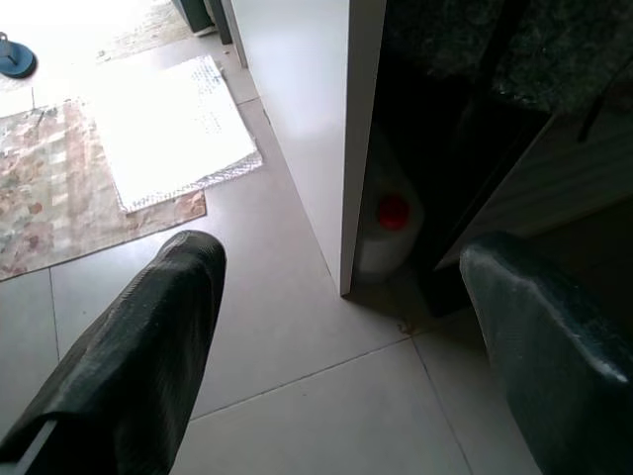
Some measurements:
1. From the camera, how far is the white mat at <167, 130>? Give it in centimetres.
around 85.8 centimetres
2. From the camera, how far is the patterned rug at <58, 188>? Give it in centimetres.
around 82.3 centimetres
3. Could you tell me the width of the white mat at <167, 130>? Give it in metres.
around 0.298 metres
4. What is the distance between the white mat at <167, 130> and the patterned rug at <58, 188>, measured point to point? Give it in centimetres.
around 25.3 centimetres
